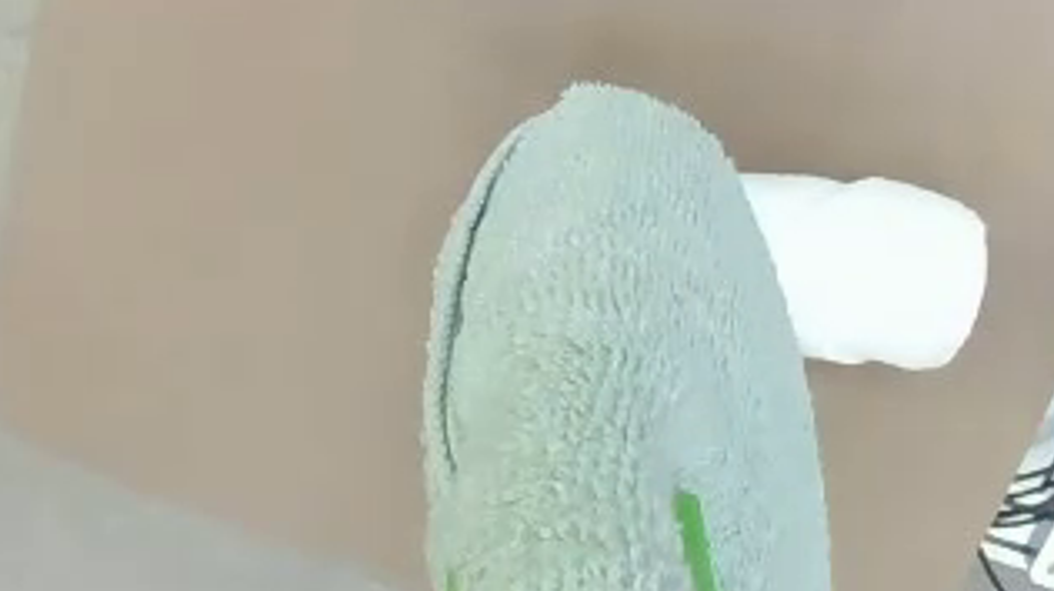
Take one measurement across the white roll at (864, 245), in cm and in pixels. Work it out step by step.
Physical span ≈ 8.5 cm
Opposite edges: (860, 360), (867, 180)
Apparent span = √((867 − 860)² + (360 − 180)²) = 180 px
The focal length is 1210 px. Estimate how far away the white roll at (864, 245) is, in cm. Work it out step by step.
Distance = focal length × physical span ÷ apparent span = 1210 × 8.5 ÷ 180 = 57.1 cm
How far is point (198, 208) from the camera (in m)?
0.656
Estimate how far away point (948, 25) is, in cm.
56.2
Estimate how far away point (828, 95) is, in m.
0.582
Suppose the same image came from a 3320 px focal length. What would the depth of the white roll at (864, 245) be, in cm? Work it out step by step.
Distance = focal length × physical span ÷ apparent span = 3320 × 8.5 ÷ 180 = 156.8 cm
